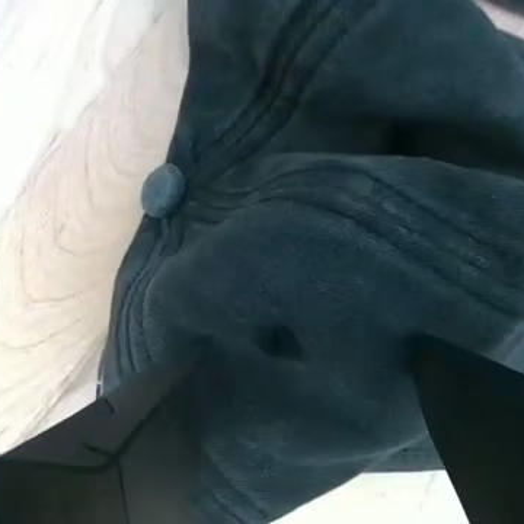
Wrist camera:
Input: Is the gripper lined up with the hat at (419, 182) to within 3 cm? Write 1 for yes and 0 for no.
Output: 0
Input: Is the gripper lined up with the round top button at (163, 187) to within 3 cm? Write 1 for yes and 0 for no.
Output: 0
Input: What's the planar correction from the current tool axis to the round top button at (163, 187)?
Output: Left by 4.1 cm / up by 2.8 cm.
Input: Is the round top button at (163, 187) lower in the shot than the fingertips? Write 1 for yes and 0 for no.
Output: 0.
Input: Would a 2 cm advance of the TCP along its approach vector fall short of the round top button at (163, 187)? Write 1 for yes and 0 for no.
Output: 1
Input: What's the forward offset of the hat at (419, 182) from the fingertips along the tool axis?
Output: Approximately 1.8 cm.
